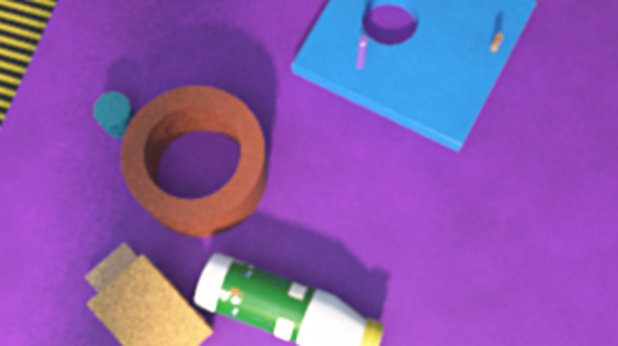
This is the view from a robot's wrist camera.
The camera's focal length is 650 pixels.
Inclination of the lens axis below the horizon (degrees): 71
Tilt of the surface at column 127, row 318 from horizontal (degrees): 12
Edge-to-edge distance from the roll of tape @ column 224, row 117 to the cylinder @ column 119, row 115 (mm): 15
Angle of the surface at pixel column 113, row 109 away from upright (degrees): 90
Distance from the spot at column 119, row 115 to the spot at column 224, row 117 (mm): 93
